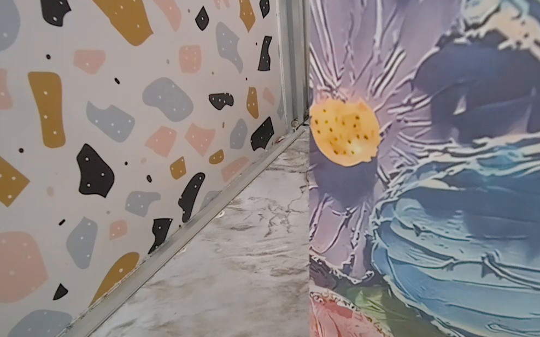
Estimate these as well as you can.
**Question:** pixel (254, 137) further than 230 millimetres from cam
**Answer:** yep

**Question:** For my depth test, please say which of pixel (242, 36) and pixel (348, 93) is the farther object.
**Answer:** pixel (242, 36)

**Question:** How far is pixel (233, 3) from me, looking through this camera? Roughly is fine.
**Answer:** 440 millimetres

